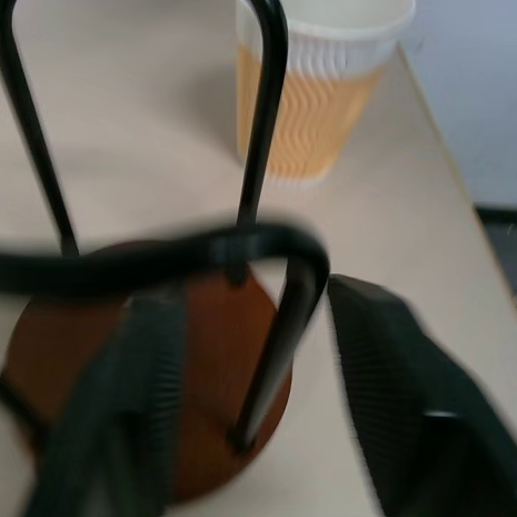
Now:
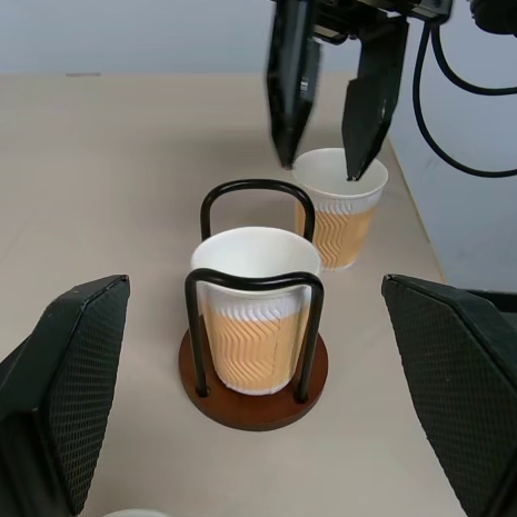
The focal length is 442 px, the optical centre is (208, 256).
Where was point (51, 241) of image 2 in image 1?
out of view
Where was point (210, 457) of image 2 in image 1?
out of view
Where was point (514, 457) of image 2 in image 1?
on the gripper
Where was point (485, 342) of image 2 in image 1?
on the gripper
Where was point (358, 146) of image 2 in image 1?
out of view
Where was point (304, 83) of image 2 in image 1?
out of view
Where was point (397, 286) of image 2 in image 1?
on the gripper
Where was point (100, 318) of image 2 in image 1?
on the gripper
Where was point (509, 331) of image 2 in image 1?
on the gripper
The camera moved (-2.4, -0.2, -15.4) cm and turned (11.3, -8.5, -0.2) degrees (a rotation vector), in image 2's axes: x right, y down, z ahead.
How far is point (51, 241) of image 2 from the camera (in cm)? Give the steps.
Match in image 1: out of view, so can't triangulate
Depth by eye ≈ 41.9 cm
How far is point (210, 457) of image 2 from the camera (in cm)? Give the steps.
Match in image 1: out of view, so can't triangulate
Depth by eye ≈ 26.9 cm
